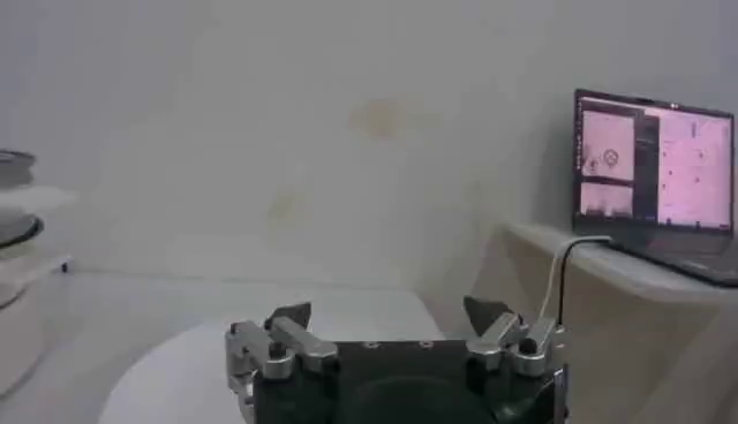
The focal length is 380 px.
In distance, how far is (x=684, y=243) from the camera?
64.0 cm

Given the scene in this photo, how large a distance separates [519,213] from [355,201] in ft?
1.07

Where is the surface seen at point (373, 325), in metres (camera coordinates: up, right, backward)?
(-0.164, 0.002, -0.571)

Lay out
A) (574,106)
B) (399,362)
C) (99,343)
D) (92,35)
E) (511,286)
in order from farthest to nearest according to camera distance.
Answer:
(511,286), (574,106), (92,35), (99,343), (399,362)

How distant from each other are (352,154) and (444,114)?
0.18 metres

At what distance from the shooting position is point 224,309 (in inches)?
22.44

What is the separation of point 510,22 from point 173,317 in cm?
73.6

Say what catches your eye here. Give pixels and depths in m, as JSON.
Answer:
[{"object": "plate", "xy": [172, 370], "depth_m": 0.388}, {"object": "laptop", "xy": [654, 161], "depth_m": 0.698}]

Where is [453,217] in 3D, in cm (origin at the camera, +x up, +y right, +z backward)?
(0.1, 15.7, -72.1)

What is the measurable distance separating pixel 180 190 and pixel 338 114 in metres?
0.30

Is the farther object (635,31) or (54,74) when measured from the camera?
(635,31)

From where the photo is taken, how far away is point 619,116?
2.264 ft

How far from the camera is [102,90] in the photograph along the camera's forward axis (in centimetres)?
59.4

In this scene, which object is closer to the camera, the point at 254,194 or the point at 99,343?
the point at 99,343

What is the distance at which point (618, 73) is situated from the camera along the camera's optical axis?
72.1 cm

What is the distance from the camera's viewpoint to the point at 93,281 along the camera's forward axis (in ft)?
2.00

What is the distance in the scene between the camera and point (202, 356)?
422 mm

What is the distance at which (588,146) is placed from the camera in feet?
2.21
